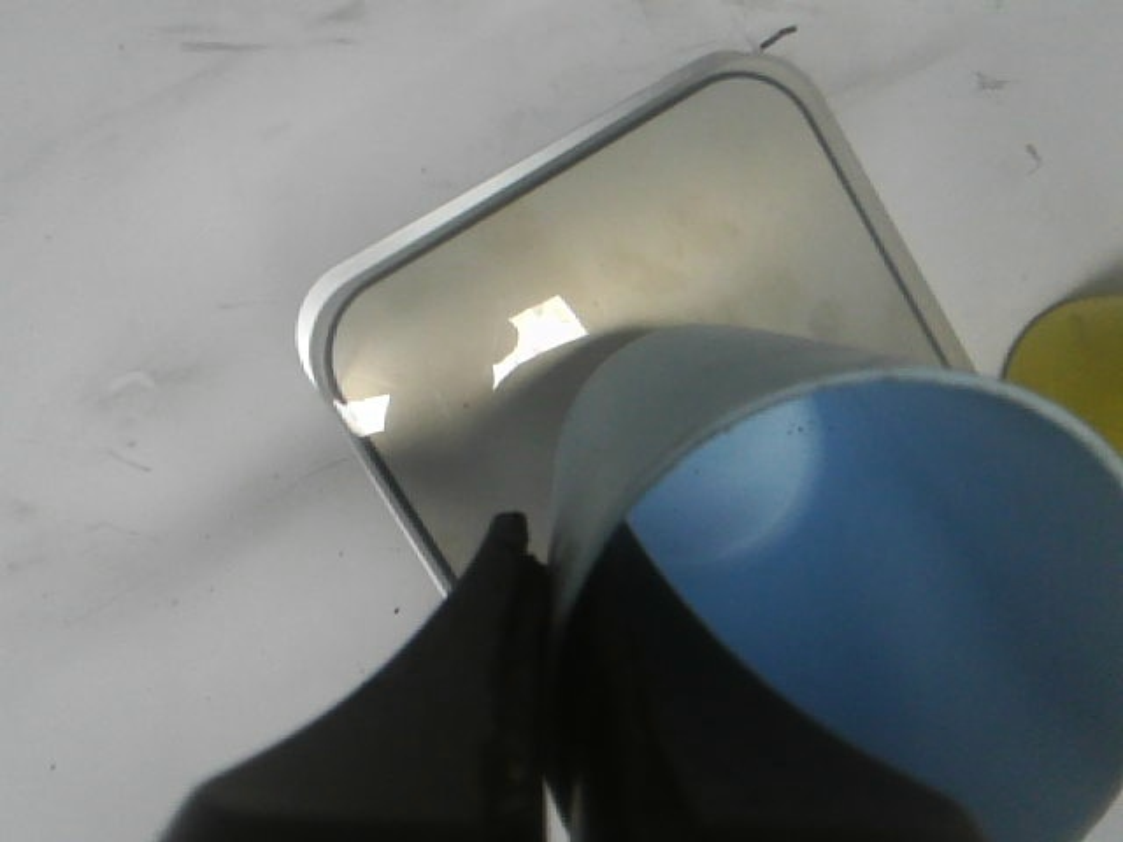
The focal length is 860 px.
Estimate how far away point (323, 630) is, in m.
0.236
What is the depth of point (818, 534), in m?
0.181
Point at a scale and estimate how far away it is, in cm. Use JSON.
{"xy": [711, 202], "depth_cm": 20.8}
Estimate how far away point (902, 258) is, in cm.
21.8
